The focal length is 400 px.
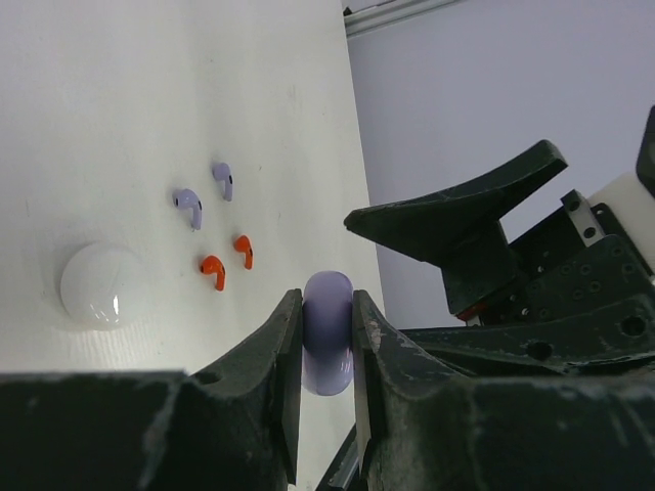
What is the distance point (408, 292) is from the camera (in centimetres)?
83.1

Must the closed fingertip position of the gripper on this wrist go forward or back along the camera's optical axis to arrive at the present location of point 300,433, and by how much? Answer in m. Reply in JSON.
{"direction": "back", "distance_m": 0.066}

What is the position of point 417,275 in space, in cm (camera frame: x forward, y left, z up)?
(82.2, -17.1, -6.4)

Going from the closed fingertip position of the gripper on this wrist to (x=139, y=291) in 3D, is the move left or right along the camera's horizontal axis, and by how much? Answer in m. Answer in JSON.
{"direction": "left", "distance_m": 0.110}

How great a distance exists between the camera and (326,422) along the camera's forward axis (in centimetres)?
49.7

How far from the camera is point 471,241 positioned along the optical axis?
0.810 ft

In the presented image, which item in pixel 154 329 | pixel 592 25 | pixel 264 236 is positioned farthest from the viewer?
pixel 592 25

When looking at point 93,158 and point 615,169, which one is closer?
point 93,158

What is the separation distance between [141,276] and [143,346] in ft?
0.17

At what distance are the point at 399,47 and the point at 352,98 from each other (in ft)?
0.50

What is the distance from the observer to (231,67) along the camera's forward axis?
1.244ft

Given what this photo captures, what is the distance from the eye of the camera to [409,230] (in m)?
0.24

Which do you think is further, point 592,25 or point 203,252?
point 592,25

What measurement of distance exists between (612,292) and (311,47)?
0.53m

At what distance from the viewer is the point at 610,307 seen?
0.15m

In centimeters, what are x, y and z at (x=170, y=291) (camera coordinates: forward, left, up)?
(27.8, 11.4, -3.3)

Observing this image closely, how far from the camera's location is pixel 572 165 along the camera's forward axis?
0.70 m

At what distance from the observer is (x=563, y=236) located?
214mm

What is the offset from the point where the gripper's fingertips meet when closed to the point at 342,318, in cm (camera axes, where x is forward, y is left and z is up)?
(-0.5, -0.5, -0.8)

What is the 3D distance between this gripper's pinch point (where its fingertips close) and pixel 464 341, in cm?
6.4

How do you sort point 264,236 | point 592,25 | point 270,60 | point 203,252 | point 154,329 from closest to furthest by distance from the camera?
point 154,329 → point 203,252 → point 264,236 → point 270,60 → point 592,25

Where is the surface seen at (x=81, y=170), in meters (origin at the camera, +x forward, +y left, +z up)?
(0.225, 0.144, 0.042)

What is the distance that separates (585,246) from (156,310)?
0.26m

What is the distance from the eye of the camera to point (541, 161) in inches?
8.33

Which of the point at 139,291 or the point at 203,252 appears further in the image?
the point at 203,252

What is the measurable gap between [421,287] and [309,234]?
39.4 cm

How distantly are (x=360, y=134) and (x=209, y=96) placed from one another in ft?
1.71
